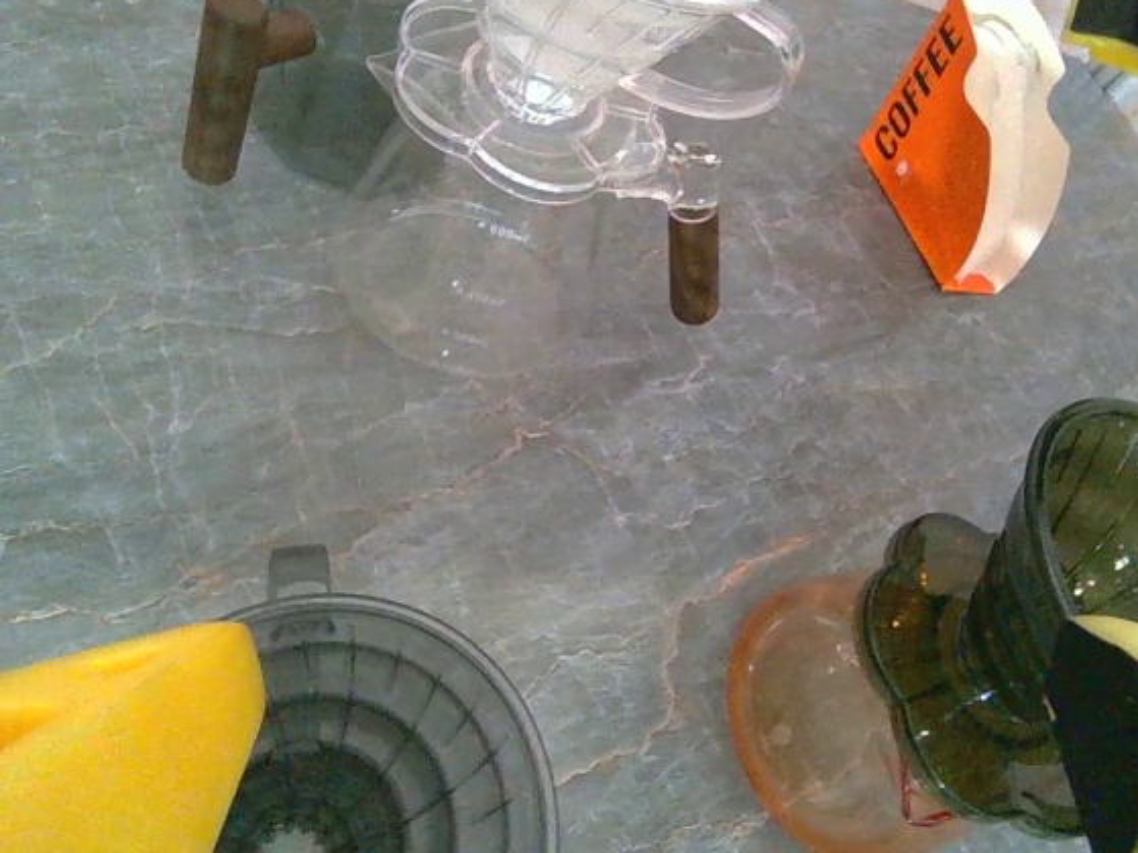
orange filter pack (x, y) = (915,125)
